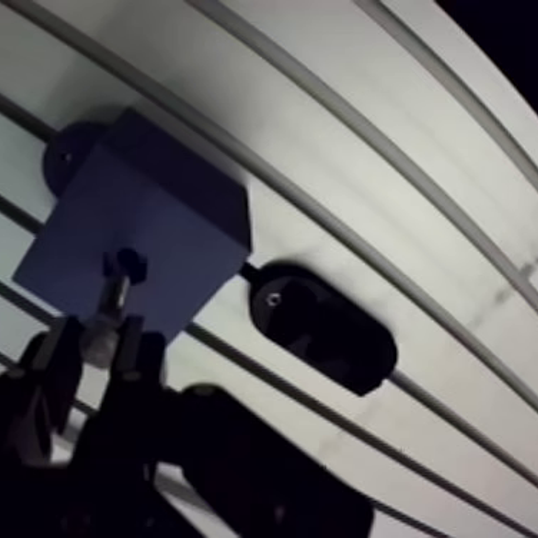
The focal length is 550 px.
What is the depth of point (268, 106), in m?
0.256
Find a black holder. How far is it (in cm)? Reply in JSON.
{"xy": [318, 324], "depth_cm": 30.3}
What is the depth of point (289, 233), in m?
0.290
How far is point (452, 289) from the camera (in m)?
0.300
